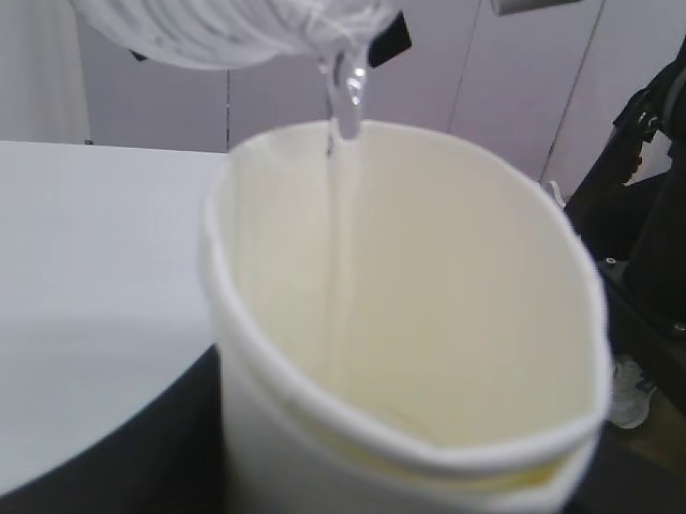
[request] Which is closer to the camera if you compare the spot at pixel <127, 156> and the spot at pixel <77, 411>?
[reply] spot at pixel <77, 411>
[request] Distance of the spot at pixel <74, 338> relative to the spot at pixel <127, 156>? Measure in mm. Digits only.
[reply] 234
[request] Please determine how far apart the spot at pixel <554, 179> and the spot at pixel <116, 189> are. Measure in mm. Digits only.
[reply] 1858
[request] What's the depth of the spot at pixel <74, 338> in this frame? Measure in mm. Digits only.
[reply] 292
[request] Could you estimate how far the spot at pixel <554, 179> is from the camera? Measure in mm. Digits only.
[reply] 1998
[request] The spot at pixel <172, 273> or the spot at pixel <116, 189>, which one's closer?
[reply] spot at pixel <172, 273>
[request] From this vantage point, how far off is the spot at pixel <94, 147>? Measure in mm. Digits only.
[reply] 489
